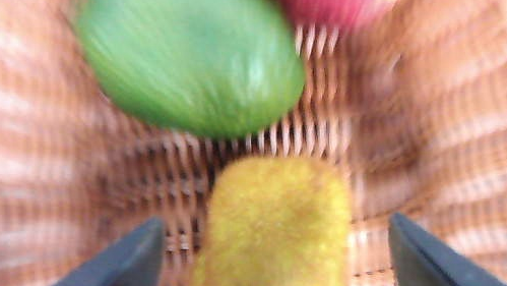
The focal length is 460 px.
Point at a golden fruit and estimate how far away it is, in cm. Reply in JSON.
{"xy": [268, 260], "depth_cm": 14.0}
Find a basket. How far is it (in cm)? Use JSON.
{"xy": [473, 159], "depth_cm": 17.2}
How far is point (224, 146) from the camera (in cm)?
19.5
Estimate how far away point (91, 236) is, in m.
0.177
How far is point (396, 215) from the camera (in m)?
0.119
